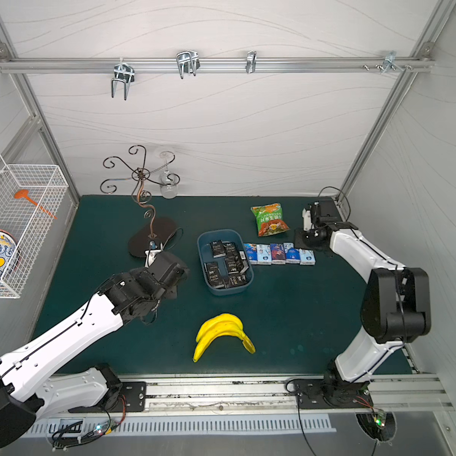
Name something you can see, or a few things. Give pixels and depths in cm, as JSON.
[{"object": "metal bracket hook", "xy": [390, 61], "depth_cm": 78.1}, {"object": "metal scroll stand dark base", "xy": [159, 233], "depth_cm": 108.9}, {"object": "green snack bag", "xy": [269, 218], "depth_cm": 110.3}, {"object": "yellow banana bunch", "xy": [225, 323], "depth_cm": 82.1}, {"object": "orange plastic spoon", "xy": [23, 193], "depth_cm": 79.7}, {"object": "clear glass cup", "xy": [168, 190], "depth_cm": 101.4}]
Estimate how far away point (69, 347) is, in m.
0.438
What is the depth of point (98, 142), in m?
1.029
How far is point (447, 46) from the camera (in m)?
0.754
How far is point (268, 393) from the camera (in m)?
0.770
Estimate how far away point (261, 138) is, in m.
1.063
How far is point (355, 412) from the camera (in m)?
0.730
